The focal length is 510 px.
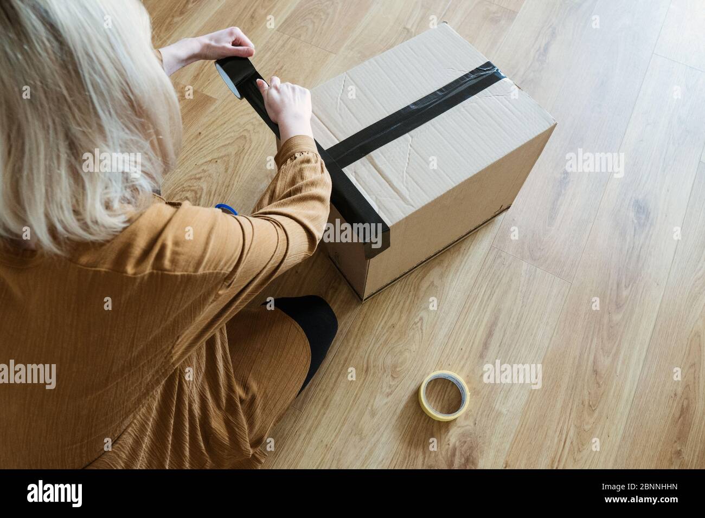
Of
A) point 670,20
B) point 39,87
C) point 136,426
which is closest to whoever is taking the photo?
point 39,87

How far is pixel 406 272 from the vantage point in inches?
49.8

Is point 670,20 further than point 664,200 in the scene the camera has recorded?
Yes

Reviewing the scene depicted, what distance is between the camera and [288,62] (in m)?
1.55

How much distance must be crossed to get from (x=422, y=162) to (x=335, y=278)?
423mm

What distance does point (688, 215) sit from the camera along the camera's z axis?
1.37 m

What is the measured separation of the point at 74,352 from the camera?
576mm

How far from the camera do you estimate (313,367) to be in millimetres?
1052

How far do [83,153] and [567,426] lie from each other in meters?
1.08

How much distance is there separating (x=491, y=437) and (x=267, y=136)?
0.97 metres

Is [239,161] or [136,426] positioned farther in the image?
[239,161]

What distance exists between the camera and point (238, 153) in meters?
1.42

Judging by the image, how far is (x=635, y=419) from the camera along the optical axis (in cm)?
115

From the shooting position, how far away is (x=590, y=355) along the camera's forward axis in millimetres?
1207

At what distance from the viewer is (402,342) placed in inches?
47.6

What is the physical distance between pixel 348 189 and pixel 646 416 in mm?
846

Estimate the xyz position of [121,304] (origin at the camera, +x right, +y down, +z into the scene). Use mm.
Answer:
(-249, 49, 554)

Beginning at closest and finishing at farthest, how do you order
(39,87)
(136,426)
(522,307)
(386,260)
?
1. (39,87)
2. (136,426)
3. (386,260)
4. (522,307)

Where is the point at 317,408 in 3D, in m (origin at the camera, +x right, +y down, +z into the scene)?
(-0.08, 0.33, 1.14)

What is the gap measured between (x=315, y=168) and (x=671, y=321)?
3.21 feet

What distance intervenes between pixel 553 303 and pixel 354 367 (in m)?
0.51

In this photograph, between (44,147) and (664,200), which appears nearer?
(44,147)

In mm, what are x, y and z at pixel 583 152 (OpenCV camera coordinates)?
(648, -298, 1438)
